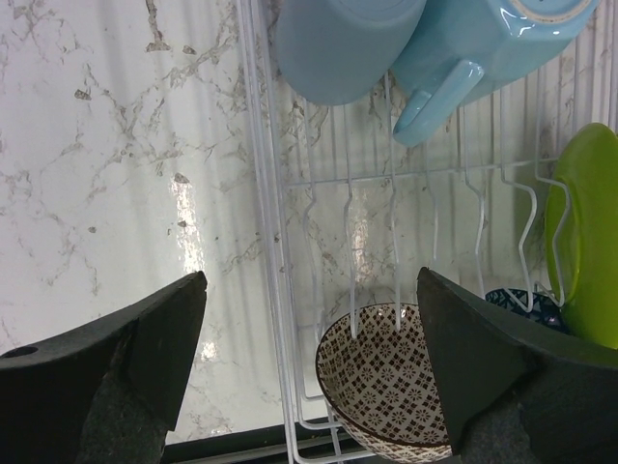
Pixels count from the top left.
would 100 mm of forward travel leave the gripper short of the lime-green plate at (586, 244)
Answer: no
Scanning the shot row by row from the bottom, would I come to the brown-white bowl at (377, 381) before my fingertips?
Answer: Yes.
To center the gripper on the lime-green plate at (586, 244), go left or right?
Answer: Relative to the gripper, the lime-green plate at (586, 244) is on the right.
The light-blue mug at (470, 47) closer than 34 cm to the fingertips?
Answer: yes
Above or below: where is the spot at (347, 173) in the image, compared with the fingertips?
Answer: In the image, the spot at (347, 173) is above the fingertips.
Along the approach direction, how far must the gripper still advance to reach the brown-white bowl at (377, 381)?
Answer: The gripper's remaining advance to be level with the brown-white bowl at (377, 381) is 1.5 cm.
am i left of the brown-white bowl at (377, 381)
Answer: yes
